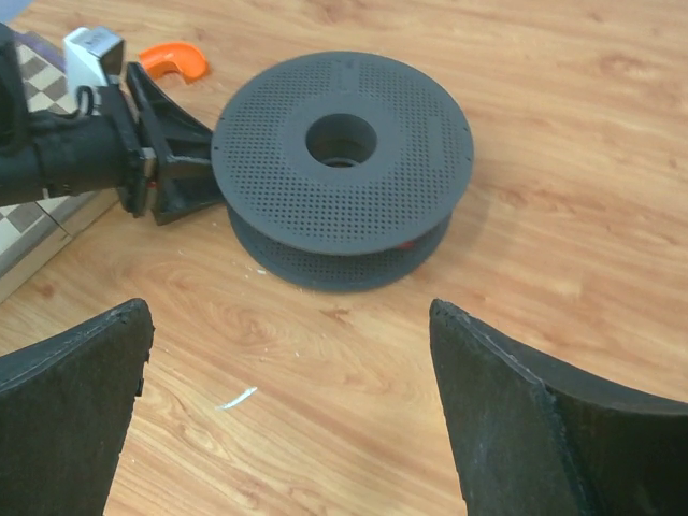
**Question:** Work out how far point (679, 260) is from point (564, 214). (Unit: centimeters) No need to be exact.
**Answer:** 9 cm

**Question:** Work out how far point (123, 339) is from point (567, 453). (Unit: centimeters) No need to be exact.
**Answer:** 11 cm

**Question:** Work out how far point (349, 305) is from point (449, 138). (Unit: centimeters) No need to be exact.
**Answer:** 15 cm

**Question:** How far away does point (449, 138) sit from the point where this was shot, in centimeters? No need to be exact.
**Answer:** 35 cm

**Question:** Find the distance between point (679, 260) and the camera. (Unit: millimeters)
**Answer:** 372 mm

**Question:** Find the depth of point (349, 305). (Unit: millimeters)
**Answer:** 370 mm

